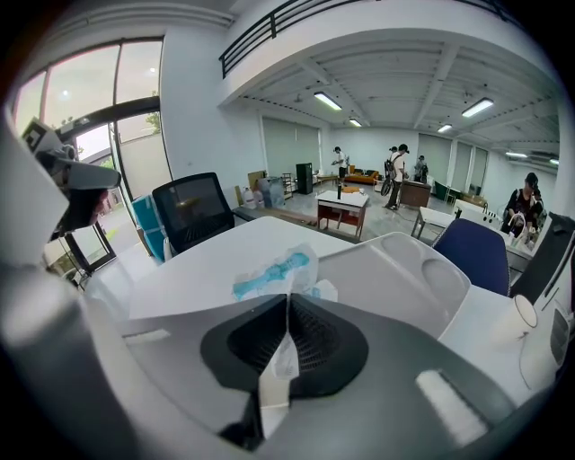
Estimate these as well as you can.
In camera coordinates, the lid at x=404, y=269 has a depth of 181 mm.
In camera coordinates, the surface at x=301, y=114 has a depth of 3889 mm.
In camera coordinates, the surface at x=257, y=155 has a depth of 3234 mm.
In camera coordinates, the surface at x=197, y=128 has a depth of 1975 mm.
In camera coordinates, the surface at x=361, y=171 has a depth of 5100 mm.
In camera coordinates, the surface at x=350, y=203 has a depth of 1471 mm.
